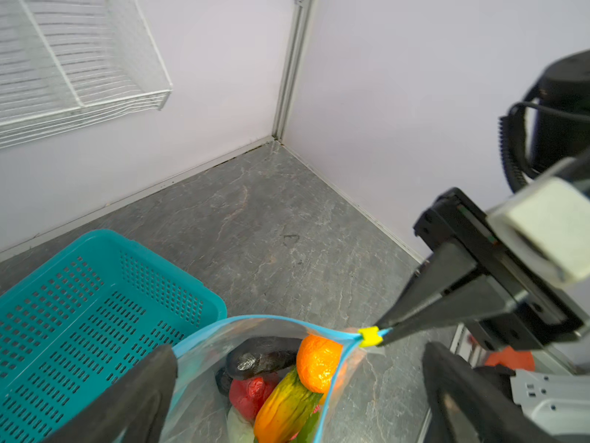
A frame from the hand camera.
**Question:** Is point (283,292) out past 9 inches from the camera?
**Answer:** Yep.

**Question:** closer to camera: point (173,354) or the slider seen at (369,336)?
**Answer:** Point (173,354).

**Question:** Out of point (565,317) and point (426,143), which one is the farther away?
**Answer:** Point (426,143).

**Question:** Less than 10 inches from the camera: is that where point (127,244) is?
**Answer:** Nope.

**Question:** Point (528,229) or point (290,109): which one is farther away from the camera?
**Answer:** Point (290,109).

**Question:** Distance of the slider seen at (369,336) relative to point (290,109)?
**Answer:** Around 30.3 inches.

**Question:** What is the Euclidean distance between point (565,317) and point (173,354)?
**Answer:** Around 7.9 inches.

